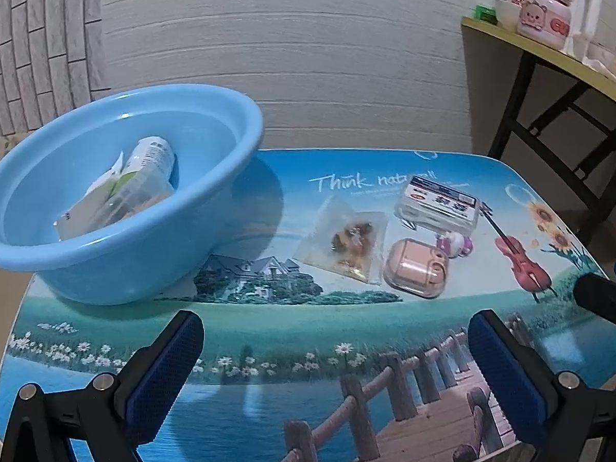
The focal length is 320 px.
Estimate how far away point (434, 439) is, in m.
0.146
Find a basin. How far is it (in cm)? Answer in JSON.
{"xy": [213, 129], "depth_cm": 27.6}
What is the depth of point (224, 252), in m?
0.244
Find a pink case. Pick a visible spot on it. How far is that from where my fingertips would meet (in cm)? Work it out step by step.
Where the fingertips would meet: pixel (335, 304), depth ~ 13.1 cm
Pink case: pixel (416, 266), depth ~ 22.0 cm
Ahead = object depth - fingertip depth = 22.0 - 13.1 = 8.9 cm
Right of the fingertips ~ 5.8 cm
Down from the fingertips ~ -0.3 cm
Total distance = sqrt(ahead**2 + right**2 + down**2) = sqrt(8.9**2 + 5.8**2 + (-0.3)**2) = 10.6 cm
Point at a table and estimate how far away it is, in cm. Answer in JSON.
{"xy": [254, 382], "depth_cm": 16.7}
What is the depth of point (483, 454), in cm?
13.7
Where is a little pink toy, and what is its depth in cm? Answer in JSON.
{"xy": [455, 243], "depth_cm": 25.3}
